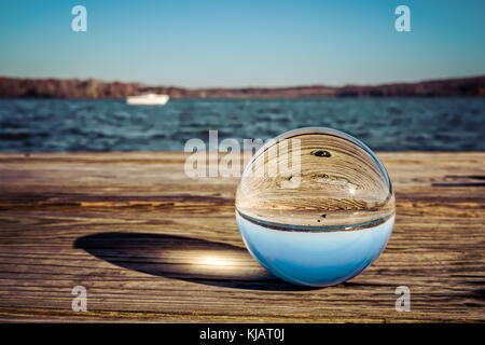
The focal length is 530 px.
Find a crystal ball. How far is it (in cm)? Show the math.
Pixel: (315, 206)
Endpoints: (255, 153), (375, 259)
Apparent span = sqrt((375 - 255)**2 + (259 - 153)**2) = 160 px
Real span ~ 8.0 cm
Distance = focal length * real span / apparent span = 530 * 8.0 / 160 = 26.5 cm
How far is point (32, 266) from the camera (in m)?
0.289
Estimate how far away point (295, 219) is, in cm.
26.1
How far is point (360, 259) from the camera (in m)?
0.262
